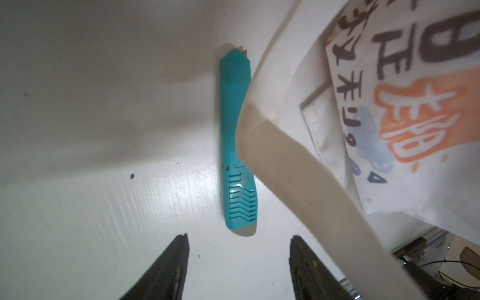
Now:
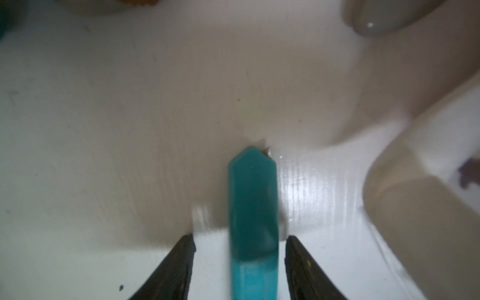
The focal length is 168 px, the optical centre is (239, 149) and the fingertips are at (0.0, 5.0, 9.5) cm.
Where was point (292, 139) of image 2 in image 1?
[258, 47]
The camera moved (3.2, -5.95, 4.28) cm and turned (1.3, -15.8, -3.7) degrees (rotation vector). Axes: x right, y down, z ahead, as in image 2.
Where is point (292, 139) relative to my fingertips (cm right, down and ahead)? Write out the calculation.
Same point in image 1: (258, 47)
Lens distortion: small, but non-square pixels can throw off triangulation
Depth by eye ≈ 8.0 cm
Right of the camera = (x − centre x) × depth / focal length = (292 − 239) × 8.0 / 168 = 2.5 cm
Down from the camera = (y − centre y) × depth / focal length = (139 − 149) × 8.0 / 168 = -0.5 cm
Offset = (right, down, depth) − fingertips = (2.5, -0.5, 8.0) − (0.0, 5.0, 9.5) = (2.5, -5.5, -1.5) cm
Is that point where the fingertips would close? no
